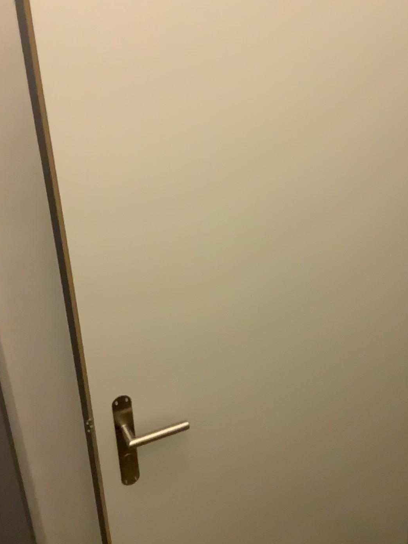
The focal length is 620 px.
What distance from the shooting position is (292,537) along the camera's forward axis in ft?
5.48

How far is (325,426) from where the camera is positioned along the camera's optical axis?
1541 millimetres

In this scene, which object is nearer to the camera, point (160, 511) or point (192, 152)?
point (192, 152)

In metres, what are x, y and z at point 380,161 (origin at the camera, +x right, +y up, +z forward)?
(0.37, 0.23, 1.28)

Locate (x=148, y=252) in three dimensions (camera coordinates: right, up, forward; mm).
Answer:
(-100, 35, 1129)

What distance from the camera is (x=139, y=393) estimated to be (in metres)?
1.26

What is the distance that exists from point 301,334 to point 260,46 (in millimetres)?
623

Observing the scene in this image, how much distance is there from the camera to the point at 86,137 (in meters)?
0.99

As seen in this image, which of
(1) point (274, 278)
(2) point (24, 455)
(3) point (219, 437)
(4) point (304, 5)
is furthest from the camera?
(2) point (24, 455)

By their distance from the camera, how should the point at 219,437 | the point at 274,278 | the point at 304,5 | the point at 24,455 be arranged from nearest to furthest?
the point at 304,5 < the point at 274,278 < the point at 219,437 < the point at 24,455

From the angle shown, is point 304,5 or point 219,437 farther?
point 219,437

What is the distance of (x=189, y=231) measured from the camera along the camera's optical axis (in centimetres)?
115

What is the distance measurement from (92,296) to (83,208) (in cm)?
17

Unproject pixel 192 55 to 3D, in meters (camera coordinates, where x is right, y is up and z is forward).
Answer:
(-0.02, 0.35, 1.02)

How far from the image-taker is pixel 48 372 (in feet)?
5.40

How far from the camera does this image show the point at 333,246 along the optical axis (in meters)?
1.32

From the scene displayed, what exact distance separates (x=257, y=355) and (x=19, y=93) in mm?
755

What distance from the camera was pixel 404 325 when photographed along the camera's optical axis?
1.53 m

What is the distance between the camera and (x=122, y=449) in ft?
4.20

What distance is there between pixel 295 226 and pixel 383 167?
0.23 meters

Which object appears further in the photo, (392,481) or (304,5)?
(392,481)

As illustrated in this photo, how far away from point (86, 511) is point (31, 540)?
0.64ft

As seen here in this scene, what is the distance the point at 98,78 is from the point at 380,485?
1.38 m
